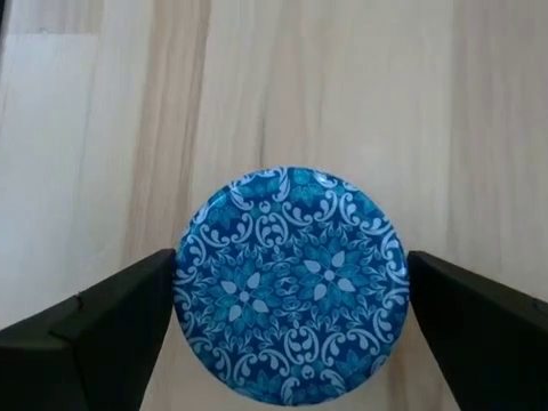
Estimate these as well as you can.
Q1. Which is farther from the spot the photo was taken from, the blue holder at (291, 287) or the point at (148, 180)? Answer in a sentence.
A1. Between the blue holder at (291, 287) and the point at (148, 180), the one lying at greater depth is the point at (148, 180).

Q2. Which is farther from the spot the photo was taken from, the point at (312, 251) or the point at (57, 71)? Answer in a sentence.
A2. Between the point at (312, 251) and the point at (57, 71), the one lying at greater depth is the point at (57, 71).

Q3. Calculate the distance from the blue holder at (291, 287) to the point at (67, 151). Answer in centimeters. Answer in a sentence.
A3. Going straight from the blue holder at (291, 287) to the point at (67, 151) covers 10 cm.

Q4. How far into the scene is the point at (376, 71), counting from the camera? Answer in centimeters. Answer in a sentence.
A4. Relative to the camera, the point at (376, 71) sits at a depth of 13 cm.

Q5. Distance of the point at (59, 255) from the lens? Answer in centimeters. Answer in a sentence.
A5. Looking through the camera, the point at (59, 255) is about 13 cm away.

